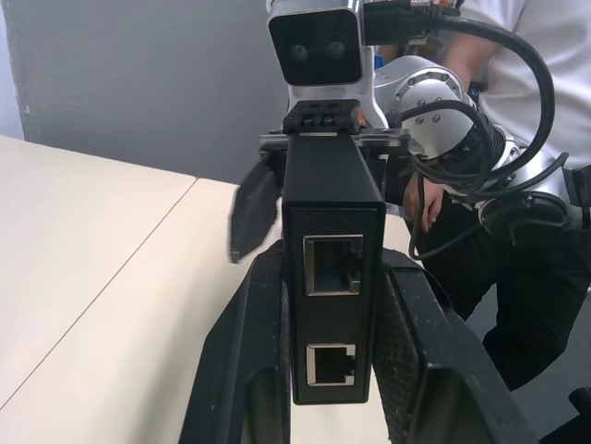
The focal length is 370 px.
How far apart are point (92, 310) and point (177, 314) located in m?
0.086

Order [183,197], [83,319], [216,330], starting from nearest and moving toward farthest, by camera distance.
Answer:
[216,330] < [83,319] < [183,197]

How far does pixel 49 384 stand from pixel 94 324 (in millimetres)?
69

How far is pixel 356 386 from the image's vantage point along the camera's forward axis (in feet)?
0.287

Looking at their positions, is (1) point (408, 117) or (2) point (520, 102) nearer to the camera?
(1) point (408, 117)

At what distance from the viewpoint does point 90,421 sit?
274mm

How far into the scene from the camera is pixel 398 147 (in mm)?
166

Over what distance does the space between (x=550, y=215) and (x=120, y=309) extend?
1.332 ft

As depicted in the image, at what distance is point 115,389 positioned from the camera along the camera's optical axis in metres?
0.299

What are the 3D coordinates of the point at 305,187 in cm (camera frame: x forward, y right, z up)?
(8.1, 0.1, 0.7)

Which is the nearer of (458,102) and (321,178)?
(321,178)

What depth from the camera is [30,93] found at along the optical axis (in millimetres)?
822

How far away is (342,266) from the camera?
7.7 centimetres

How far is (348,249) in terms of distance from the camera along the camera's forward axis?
76 millimetres

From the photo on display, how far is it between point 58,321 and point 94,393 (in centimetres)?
9.7

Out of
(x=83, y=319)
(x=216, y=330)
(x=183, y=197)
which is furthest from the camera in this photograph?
(x=183, y=197)

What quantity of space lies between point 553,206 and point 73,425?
1.335ft

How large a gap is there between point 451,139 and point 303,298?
222 mm

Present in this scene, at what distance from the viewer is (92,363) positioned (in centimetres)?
31.5

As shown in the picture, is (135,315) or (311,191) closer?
(311,191)

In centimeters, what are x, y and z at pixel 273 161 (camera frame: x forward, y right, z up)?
(18.6, -1.4, 3.0)

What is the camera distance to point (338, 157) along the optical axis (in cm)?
10.3

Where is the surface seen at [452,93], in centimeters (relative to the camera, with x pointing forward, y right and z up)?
(24.5, 10.2, 8.6)
